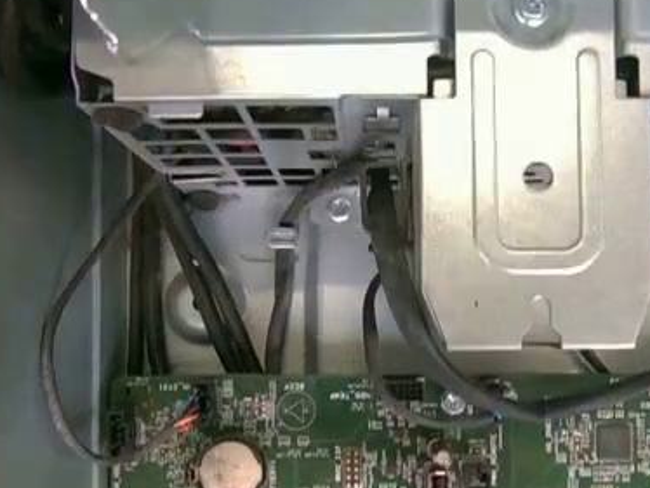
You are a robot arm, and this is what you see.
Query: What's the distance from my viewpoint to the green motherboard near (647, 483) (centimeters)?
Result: about 20.8 cm
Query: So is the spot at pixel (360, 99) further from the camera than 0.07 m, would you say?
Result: yes
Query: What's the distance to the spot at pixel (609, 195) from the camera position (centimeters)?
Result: about 14.1 cm
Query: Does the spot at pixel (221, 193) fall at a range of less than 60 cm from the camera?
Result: yes
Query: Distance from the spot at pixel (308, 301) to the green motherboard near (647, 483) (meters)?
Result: about 0.126 m
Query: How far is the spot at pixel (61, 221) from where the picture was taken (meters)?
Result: about 0.199 m
